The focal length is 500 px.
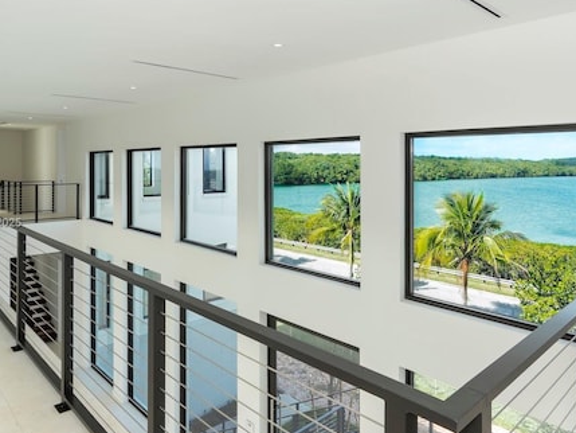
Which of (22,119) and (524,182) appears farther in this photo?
(22,119)

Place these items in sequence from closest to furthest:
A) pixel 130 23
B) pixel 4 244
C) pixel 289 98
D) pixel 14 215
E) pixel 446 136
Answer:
1. pixel 130 23
2. pixel 446 136
3. pixel 289 98
4. pixel 4 244
5. pixel 14 215

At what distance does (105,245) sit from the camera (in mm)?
9543

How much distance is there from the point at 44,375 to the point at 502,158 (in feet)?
11.7

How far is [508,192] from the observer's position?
4105 mm

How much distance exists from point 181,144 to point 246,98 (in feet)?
5.49

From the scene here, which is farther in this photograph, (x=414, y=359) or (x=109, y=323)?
(x=109, y=323)

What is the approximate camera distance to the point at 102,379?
293 centimetres

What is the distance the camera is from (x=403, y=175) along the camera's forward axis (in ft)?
14.6

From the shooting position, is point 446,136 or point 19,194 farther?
point 19,194

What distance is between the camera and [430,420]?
0.89 m

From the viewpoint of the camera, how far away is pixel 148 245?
8.19 m

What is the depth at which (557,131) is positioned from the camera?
3620 mm

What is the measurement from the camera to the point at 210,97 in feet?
21.8

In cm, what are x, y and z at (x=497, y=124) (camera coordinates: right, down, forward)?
(154, -68, 375)

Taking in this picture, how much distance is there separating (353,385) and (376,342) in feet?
12.1

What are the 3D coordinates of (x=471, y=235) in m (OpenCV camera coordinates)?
(1.57, 0.17, 4.34)

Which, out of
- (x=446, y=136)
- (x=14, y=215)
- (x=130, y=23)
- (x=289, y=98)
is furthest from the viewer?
(x=14, y=215)

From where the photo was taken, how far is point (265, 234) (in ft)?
19.7

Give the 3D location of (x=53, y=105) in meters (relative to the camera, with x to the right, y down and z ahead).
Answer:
(-3.83, -1.80, 8.19)

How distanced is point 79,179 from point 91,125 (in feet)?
4.13

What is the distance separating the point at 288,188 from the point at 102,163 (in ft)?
18.9

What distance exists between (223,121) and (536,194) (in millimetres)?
3838
